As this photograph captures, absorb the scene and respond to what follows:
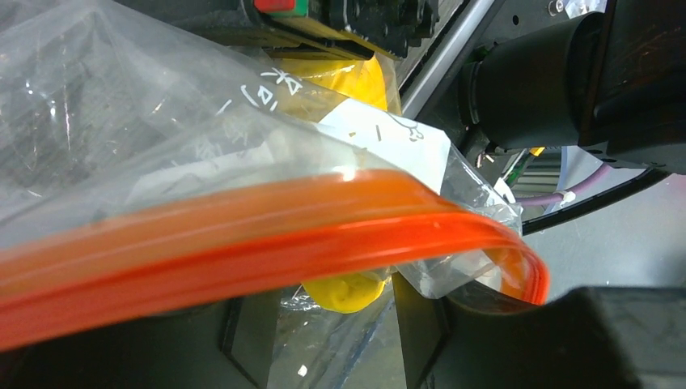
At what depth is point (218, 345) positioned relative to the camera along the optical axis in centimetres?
7.0

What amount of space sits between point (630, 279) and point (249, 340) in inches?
16.02

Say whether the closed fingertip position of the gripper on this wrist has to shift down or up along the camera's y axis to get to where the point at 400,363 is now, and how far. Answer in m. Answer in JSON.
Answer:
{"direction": "down", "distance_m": 0.078}

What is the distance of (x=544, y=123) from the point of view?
0.562 feet

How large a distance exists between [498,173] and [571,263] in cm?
13.1

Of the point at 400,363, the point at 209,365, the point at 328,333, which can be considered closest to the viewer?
the point at 209,365

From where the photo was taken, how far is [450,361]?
0.069 meters

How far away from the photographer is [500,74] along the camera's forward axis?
0.182 metres

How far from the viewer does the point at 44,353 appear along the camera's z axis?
34 mm

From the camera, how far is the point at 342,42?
0.304ft

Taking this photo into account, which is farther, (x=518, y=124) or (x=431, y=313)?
(x=518, y=124)

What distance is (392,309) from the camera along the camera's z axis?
0.197 m

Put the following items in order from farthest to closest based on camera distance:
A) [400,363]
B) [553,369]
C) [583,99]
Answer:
[400,363] → [583,99] → [553,369]

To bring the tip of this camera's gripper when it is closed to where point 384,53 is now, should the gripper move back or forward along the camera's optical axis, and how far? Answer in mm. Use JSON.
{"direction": "back", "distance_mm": 52}

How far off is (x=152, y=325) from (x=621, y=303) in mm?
54

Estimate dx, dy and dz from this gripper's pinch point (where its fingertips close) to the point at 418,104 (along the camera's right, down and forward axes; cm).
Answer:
(4.5, -6.8, 4.4)

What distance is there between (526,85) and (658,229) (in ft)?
1.100

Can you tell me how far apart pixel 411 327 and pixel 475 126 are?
13.8 centimetres

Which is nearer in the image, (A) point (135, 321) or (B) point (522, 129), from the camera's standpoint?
(A) point (135, 321)

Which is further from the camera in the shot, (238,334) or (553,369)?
(238,334)

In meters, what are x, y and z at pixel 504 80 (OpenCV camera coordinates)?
(0.084, -0.059, 0.180)

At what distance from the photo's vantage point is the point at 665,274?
0.388 meters

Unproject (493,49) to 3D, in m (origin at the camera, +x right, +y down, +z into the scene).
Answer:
(0.085, -0.082, 0.196)

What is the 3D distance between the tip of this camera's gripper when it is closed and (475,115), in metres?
0.112

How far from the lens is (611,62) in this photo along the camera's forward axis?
0.125 metres

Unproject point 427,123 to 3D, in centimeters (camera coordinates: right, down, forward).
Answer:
(4.7, -4.0, 19.4)
